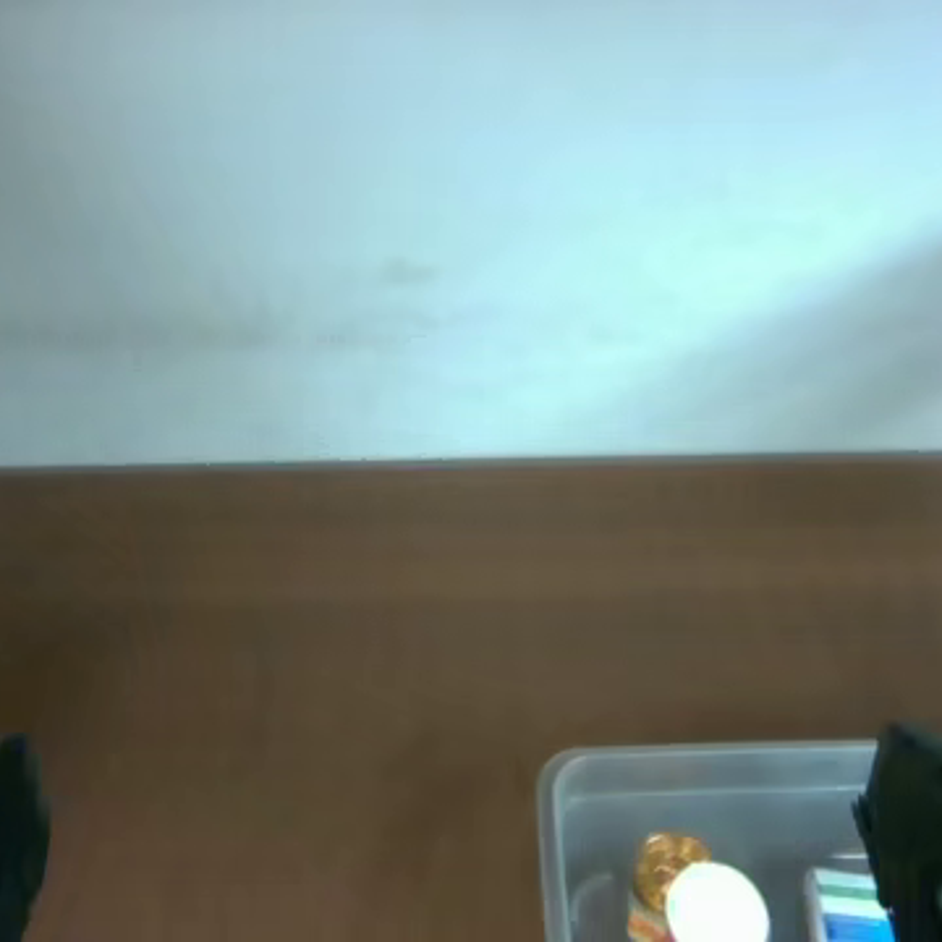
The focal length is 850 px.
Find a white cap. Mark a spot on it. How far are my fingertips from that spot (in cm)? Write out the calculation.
Where the fingertips would meet: pixel (454, 774), depth ≈ 9.5 cm
White cap: pixel (713, 901), depth ≈ 30.0 cm
Forward = object depth - fingertip depth = 30.0 - 9.5 = 20.5 cm
Right of the fingertips ≈ 9.0 cm
Down from the fingertips ≈ 11.8 cm
Total distance = √(forward² + right² + down²) = √(20.5² + 9.0² + 11.8²) = 25.3 cm
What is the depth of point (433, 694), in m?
0.541
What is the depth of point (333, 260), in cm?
60.4
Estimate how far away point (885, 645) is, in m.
0.564
